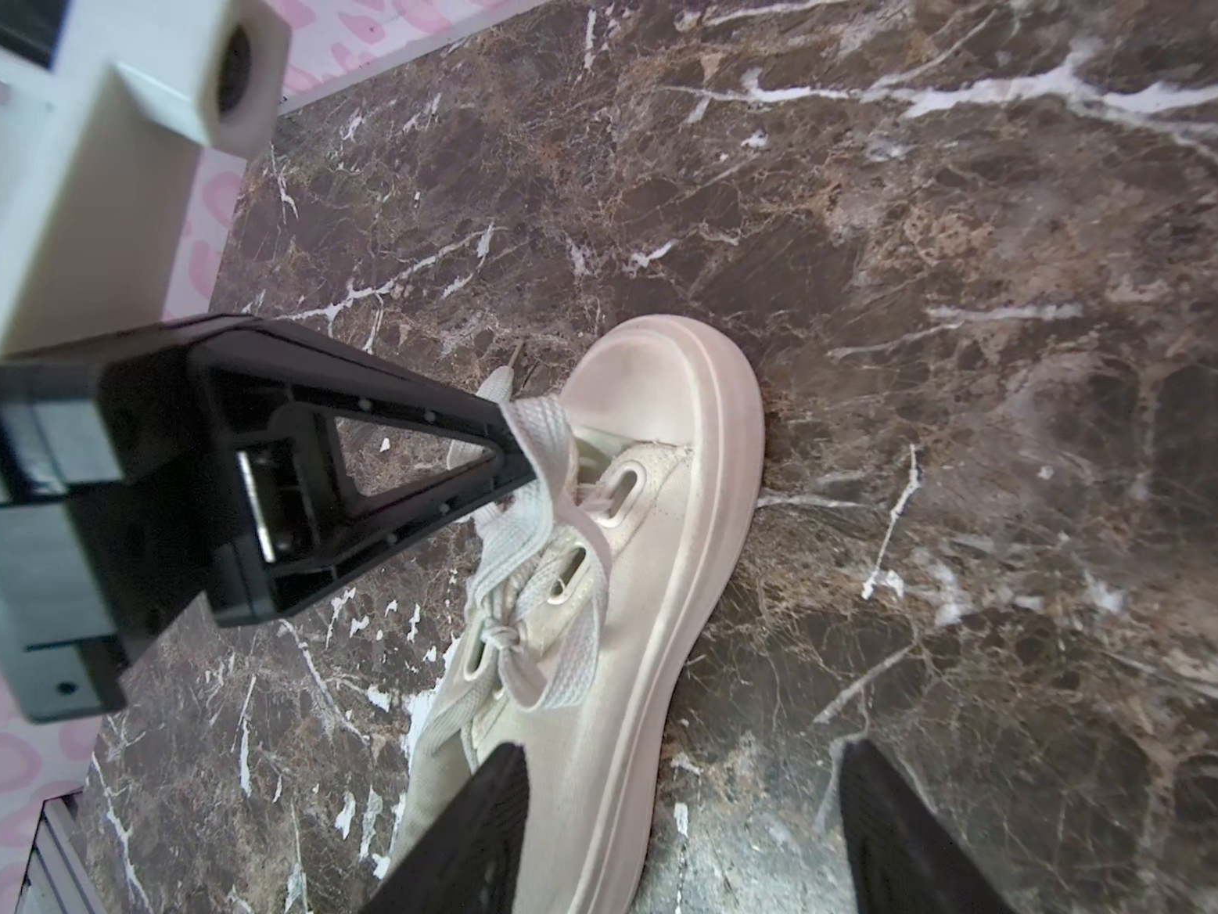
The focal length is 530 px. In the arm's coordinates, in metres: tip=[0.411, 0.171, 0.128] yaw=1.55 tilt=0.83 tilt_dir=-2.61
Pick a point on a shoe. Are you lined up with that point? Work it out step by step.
Shoe: pixel (613, 545)
Going straight down, the gripper lands at: (834, 679)
Offset right in the picture ≈ -0.061 m
Offset up in the picture ≈ 0.046 m
Picture right, in the arm's axes = (cos(yaw), sin(yaw)) = (cos(1.55), sin(1.55)) = (0.021, 1.000)
Picture up, in the arm's axes = (-sin(yaw), cos(yaw)) = (-1.000, 0.021)
Move = offset right × picture right + offset up × picture up = -0.061 × (0.021, 1.000) + 0.046 × (-1.000, 0.021) = (-0.047, -0.060) m
Goal = tip + move = (0.411, 0.171) + (-0.047, -0.060) = (0.364, 0.111) m
Distance to move = √((-0.047)² + (-0.060)²) = 0.076 m
Lined up (within 0.02 m)? 0.076 ≥ 0.02, so no
